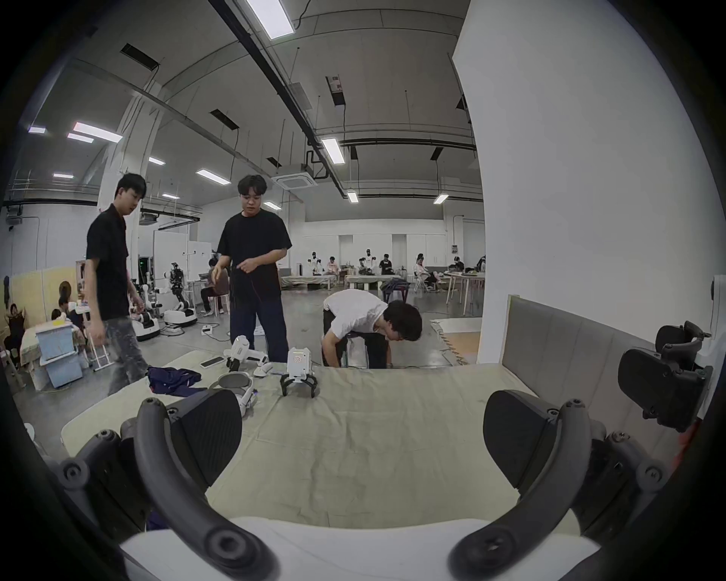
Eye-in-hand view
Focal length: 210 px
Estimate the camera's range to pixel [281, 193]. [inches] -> about 327.6 inches
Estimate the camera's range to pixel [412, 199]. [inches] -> about 324.6 inches
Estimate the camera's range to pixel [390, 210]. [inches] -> about 328.5 inches
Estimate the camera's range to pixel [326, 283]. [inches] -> about 321.1 inches
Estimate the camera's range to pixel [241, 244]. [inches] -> about 53.4 inches
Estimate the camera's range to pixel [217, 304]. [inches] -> about 151.9 inches
